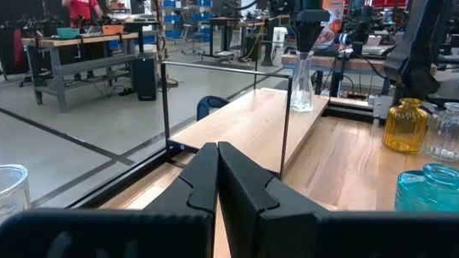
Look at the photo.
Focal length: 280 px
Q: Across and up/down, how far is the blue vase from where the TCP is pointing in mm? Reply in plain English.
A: 237 millimetres to the right and 120 millimetres down to line up with the blue vase.
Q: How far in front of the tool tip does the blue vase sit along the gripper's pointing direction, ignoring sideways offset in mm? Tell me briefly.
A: 143 millimetres more.
